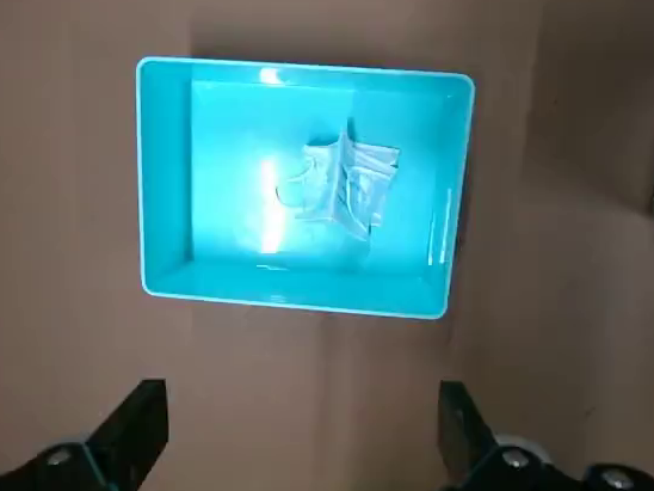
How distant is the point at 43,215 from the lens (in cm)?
58.8

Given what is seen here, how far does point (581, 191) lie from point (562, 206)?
2.6 centimetres

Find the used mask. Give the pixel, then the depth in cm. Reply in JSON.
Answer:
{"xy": [340, 184], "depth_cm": 53.1}

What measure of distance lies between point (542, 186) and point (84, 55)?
1.828 feet

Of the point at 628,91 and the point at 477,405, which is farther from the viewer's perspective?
the point at 477,405

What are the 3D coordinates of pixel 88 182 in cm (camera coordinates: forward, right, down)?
(57.3, -29.6, -7.9)

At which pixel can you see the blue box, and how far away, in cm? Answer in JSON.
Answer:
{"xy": [303, 302], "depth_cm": 48.8}

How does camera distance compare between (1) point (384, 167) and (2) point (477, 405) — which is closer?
(1) point (384, 167)

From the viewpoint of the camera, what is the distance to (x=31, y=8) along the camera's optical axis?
0.529 metres

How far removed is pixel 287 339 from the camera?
604 mm

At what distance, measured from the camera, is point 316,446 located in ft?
2.094

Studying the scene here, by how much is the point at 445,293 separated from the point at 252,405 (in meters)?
0.321

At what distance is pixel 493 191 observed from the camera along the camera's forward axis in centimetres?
54.0

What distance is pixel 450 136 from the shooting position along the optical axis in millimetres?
485

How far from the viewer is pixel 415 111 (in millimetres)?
525

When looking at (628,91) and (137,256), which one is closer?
(628,91)

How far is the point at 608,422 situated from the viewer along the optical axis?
1.958 feet

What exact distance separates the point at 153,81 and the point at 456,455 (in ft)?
1.504

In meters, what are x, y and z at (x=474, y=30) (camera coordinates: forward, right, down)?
(0.500, 0.162, -0.236)
